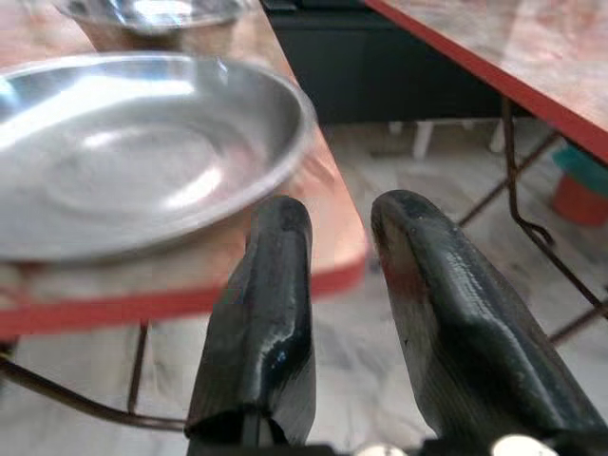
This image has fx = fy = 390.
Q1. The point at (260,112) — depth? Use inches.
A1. 9.3 in.

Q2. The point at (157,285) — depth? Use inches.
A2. 5.9 in.

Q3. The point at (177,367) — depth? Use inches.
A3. 35.7 in.

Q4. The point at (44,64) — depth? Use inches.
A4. 9.1 in.

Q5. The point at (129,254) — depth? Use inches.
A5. 6.3 in.

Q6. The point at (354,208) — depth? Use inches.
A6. 7.6 in.

